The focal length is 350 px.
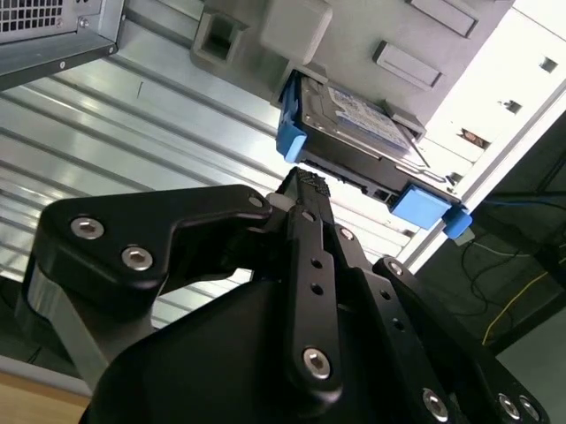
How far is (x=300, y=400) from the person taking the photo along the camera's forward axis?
5.9 cm

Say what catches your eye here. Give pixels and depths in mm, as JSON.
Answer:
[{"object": "disk", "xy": [362, 119], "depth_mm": 233}]

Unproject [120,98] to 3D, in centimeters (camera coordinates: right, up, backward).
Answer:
(-15.2, 10.6, -33.0)

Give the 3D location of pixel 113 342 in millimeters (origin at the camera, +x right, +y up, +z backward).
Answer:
(-31, -24, -64)

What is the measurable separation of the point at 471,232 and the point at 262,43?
1392mm

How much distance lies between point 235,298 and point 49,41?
0.798ft

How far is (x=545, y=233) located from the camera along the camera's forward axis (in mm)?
1299

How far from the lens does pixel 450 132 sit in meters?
0.335

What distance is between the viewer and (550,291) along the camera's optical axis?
147.1 centimetres

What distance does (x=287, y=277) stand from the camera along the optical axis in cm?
8.7

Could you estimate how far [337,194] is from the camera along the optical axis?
1.235 ft

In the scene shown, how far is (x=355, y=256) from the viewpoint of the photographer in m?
0.115

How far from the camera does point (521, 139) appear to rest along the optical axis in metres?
0.334

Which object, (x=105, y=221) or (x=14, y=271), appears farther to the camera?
(x=14, y=271)

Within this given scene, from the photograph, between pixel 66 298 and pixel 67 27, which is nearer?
pixel 66 298

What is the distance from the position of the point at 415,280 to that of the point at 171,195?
0.262ft

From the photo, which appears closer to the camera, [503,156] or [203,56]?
[203,56]

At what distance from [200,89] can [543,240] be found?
147.7 centimetres
